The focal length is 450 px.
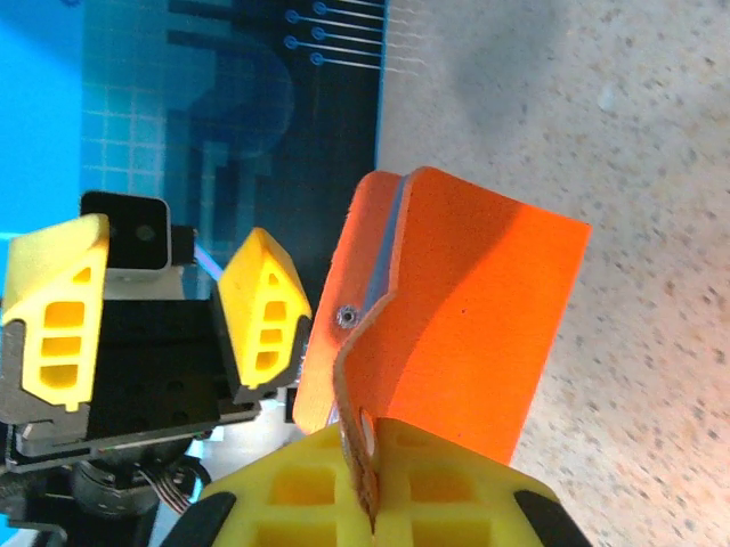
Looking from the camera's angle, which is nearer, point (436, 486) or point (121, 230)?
point (436, 486)

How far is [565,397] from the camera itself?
0.185 meters

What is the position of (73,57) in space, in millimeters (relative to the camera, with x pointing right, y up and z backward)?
(-396, 298, -597)

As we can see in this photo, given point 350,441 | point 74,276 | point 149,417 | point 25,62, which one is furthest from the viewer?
point 25,62

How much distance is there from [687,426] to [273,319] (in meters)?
0.142

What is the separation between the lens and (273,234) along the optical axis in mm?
658

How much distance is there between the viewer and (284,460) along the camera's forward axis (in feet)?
0.239

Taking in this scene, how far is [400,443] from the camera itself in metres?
0.079

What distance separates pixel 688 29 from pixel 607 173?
49 millimetres

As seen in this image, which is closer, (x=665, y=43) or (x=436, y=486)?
(x=436, y=486)

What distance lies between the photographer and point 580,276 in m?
0.180

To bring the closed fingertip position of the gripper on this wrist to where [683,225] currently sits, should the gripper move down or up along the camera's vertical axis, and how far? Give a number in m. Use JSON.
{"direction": "up", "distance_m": 0.051}

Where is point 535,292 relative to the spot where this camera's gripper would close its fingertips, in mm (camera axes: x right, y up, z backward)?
(50, 30, -42)

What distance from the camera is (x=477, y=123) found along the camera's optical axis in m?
0.290

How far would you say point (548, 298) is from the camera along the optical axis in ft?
0.444

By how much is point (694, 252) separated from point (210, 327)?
195 mm

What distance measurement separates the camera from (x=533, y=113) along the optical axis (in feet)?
0.730

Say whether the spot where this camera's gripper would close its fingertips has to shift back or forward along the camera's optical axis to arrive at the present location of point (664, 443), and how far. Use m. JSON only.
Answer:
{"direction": "forward", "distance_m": 0.043}

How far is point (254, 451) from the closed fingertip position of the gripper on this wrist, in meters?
0.639

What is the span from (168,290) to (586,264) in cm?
20.4

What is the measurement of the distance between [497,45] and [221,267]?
494mm

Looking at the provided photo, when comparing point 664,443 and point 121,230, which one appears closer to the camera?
point 664,443

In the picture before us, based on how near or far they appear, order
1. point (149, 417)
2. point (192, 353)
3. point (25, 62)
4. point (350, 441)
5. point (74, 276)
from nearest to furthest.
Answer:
point (350, 441), point (74, 276), point (149, 417), point (192, 353), point (25, 62)

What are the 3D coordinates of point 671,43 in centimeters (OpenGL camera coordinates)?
(9.8, 7.6, -14.2)

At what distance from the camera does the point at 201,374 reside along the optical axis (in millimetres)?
200

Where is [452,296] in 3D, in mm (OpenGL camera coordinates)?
(25, -5, -130)

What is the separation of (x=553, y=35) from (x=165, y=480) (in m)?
0.288
